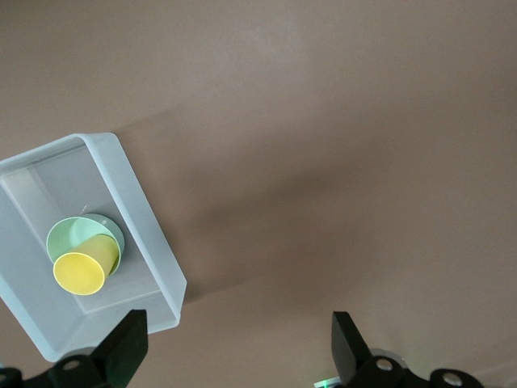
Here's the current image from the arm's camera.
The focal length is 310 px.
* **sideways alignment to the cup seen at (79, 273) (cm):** left 26.7
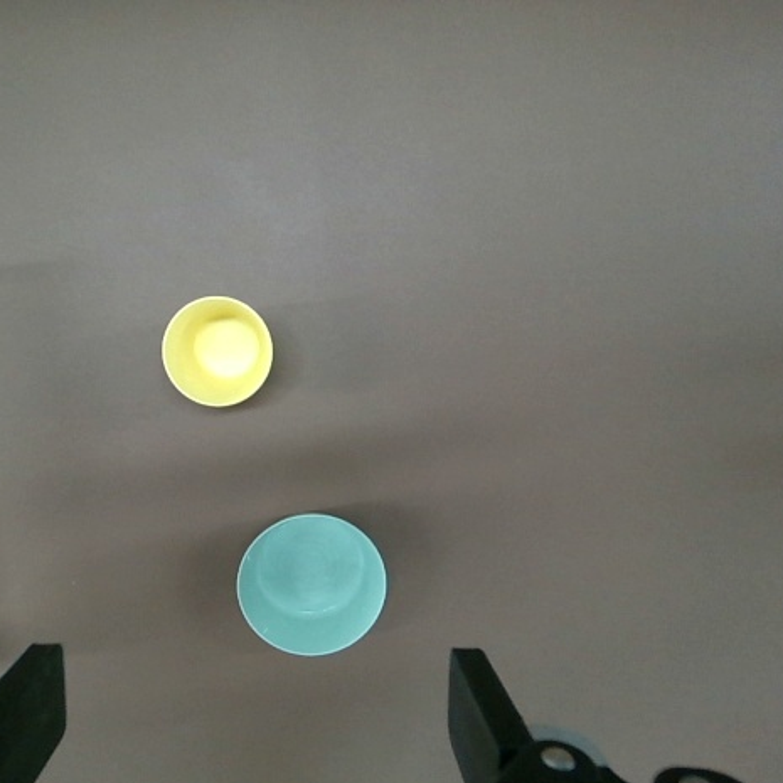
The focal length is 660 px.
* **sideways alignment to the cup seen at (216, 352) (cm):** left 5.9
